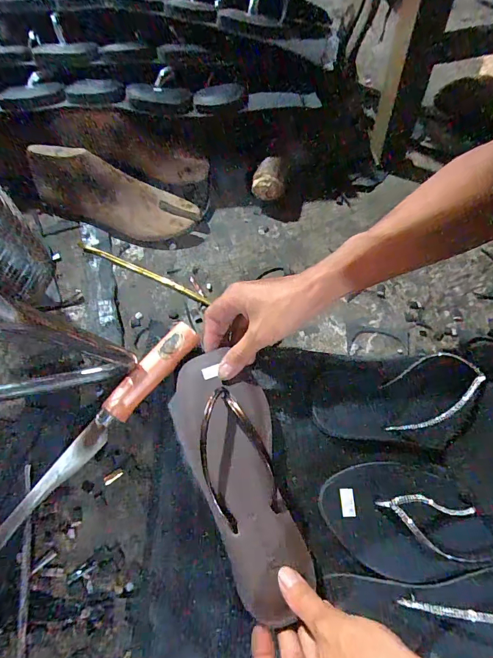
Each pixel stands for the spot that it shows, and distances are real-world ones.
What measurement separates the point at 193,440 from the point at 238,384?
7.2 cm

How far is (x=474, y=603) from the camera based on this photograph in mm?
325

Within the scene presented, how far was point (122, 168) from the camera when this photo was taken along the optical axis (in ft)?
1.709

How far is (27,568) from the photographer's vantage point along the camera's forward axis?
0.341 m

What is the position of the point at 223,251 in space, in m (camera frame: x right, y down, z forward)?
(-0.033, -0.108, 0.517)

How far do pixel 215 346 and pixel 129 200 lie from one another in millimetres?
243

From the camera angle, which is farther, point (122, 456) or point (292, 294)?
point (122, 456)

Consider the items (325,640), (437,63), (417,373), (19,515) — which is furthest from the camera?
(437,63)

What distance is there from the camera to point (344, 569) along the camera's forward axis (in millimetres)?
330

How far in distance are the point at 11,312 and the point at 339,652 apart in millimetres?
481

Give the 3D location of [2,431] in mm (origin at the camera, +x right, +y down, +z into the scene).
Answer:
(-256, 107, 387)

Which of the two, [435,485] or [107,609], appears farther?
[435,485]

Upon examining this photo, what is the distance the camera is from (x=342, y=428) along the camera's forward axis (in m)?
0.387

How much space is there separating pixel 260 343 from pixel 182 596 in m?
0.233

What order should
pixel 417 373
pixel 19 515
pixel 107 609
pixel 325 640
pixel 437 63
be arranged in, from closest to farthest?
pixel 325 640, pixel 107 609, pixel 19 515, pixel 417 373, pixel 437 63

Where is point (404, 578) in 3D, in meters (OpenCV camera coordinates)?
(0.141, 0.224, 0.330)

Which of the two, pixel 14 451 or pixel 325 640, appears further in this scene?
pixel 14 451

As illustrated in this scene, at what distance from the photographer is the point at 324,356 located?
0.442m

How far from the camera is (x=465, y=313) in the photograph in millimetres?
482

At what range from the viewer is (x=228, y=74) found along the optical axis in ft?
1.840

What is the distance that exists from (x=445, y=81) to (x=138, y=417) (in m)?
0.612

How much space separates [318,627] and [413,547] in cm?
14.0

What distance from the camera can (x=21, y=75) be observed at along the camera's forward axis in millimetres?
505
